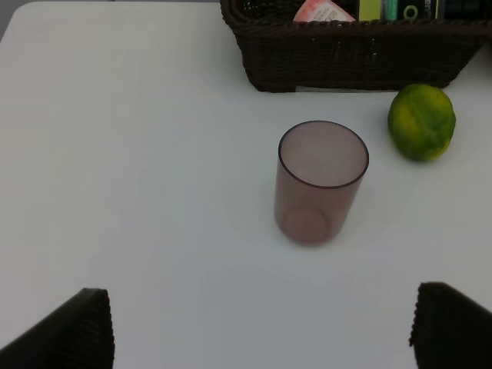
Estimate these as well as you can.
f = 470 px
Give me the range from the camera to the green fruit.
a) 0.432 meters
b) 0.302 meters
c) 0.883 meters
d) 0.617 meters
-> a)
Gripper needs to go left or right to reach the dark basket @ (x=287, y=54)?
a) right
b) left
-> a)
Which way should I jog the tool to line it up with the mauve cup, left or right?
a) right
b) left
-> a)
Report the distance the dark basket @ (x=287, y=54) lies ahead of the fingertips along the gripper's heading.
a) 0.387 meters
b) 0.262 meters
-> a)
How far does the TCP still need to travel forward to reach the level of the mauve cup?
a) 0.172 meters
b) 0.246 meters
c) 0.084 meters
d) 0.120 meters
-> b)
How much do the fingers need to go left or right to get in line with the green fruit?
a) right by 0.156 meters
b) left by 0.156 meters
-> a)
